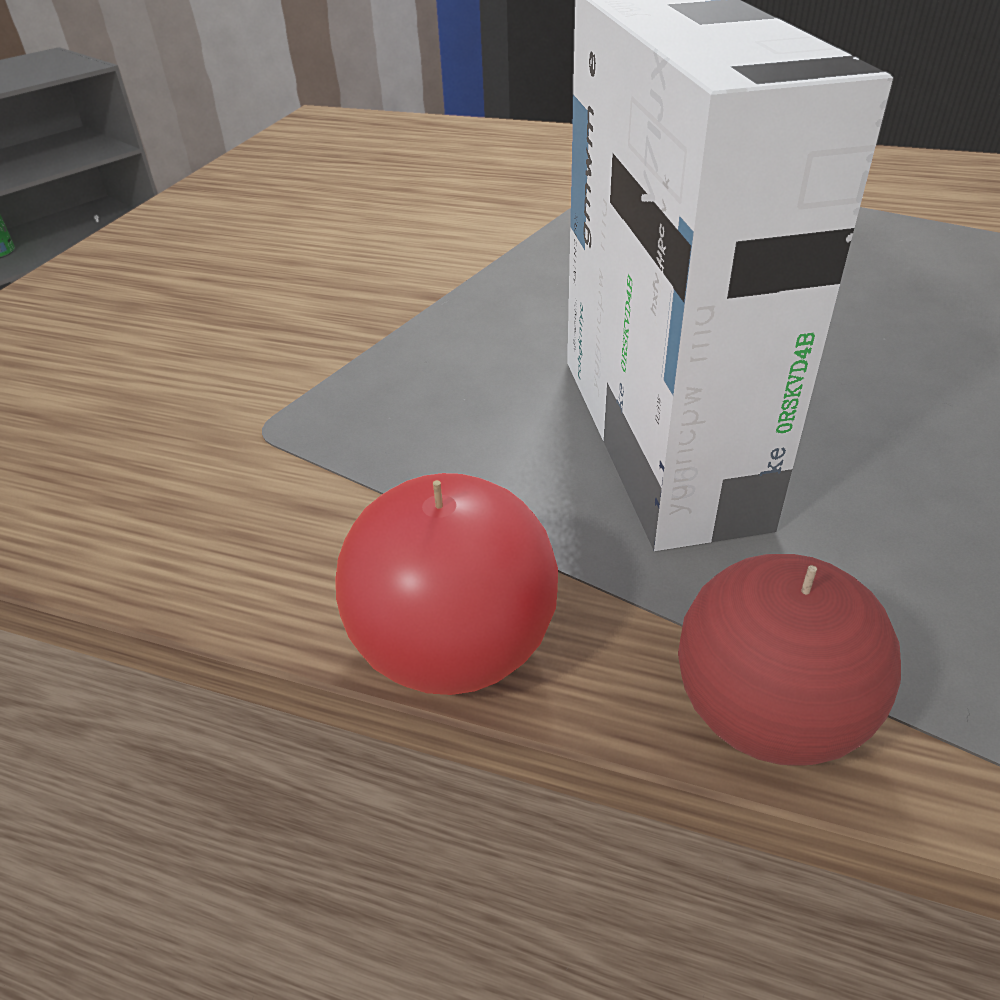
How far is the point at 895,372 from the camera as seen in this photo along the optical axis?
1.508 ft

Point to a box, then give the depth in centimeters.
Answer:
[708,247], 27.0 centimeters

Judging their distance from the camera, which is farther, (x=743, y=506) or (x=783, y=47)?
(x=743, y=506)

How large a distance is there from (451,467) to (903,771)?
0.766 ft

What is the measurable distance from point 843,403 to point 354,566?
292 mm

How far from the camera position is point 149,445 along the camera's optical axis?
1.427 ft

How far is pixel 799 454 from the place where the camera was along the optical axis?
408mm

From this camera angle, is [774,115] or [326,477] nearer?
[774,115]

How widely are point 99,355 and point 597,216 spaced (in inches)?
12.65

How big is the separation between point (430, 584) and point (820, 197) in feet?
0.578

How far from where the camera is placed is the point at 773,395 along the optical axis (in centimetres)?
31.5

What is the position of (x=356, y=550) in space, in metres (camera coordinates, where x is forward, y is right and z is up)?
(0.280, -0.049, -0.017)

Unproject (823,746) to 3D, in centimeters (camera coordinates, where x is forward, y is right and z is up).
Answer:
(25.0, 9.8, -7.5)

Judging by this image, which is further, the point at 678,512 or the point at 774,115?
the point at 678,512

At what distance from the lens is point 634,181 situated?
0.315 m

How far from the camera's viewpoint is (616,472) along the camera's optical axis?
1.322 ft

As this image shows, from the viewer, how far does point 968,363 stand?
46.4 cm

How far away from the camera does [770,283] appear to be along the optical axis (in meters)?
0.283
